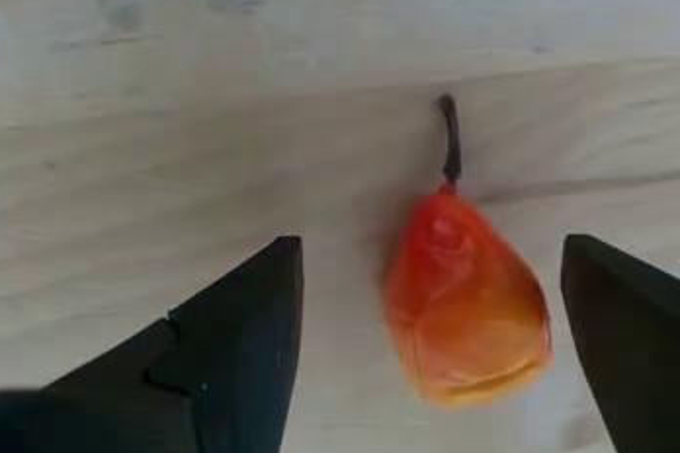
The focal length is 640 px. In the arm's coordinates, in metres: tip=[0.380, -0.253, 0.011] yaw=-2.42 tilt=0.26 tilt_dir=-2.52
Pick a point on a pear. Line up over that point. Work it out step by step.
Pear: pixel (464, 311)
Spot straight below the gripper: (409, 223)
Offset right in the picture ≈ 0.006 m
Offset up in the picture ≈ -0.010 m
Picture right, in the arm's axes = (cos(yaw), sin(yaw)) = (cos(-2.42), sin(-2.42)) = (-0.751, -0.661)
Picture up, in the arm's axes = (-sin(yaw), cos(yaw)) = (0.661, -0.751)
Move = offset right × picture right + offset up × picture up = 0.006 × (-0.751, -0.661) + (-0.010) × (0.661, -0.751) = (-0.011, 0.004) m
Target = tip + move = (0.380, -0.253) + (-0.011, 0.004) = (0.369, -0.249) m
Distance to move = √((-0.011)² + 0.004²) = 0.012 m
Lined up before the move (within 0.02 m)? 0.012 < 0.02, so yes
